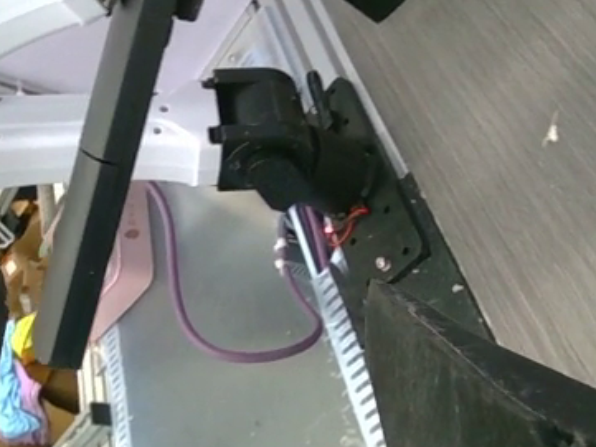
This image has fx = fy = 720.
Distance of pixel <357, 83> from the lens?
About 63.1cm.
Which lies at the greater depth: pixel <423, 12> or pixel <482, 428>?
Pixel <423, 12>.
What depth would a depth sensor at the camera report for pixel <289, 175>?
About 50.5cm.
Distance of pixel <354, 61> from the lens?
About 64.3cm.
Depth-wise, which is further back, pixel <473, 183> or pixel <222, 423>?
Pixel <222, 423>.
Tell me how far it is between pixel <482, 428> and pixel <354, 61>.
About 57.9cm.
